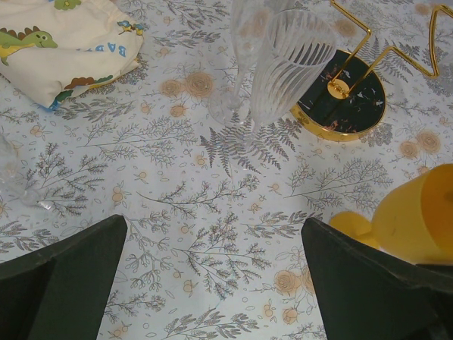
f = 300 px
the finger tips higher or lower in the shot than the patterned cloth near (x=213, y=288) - higher
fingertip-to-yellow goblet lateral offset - 16.1 centimeters to the right
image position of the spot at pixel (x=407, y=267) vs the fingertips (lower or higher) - lower
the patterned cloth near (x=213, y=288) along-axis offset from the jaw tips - 4.9 centimeters
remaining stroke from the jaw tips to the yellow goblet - 4.3 centimeters
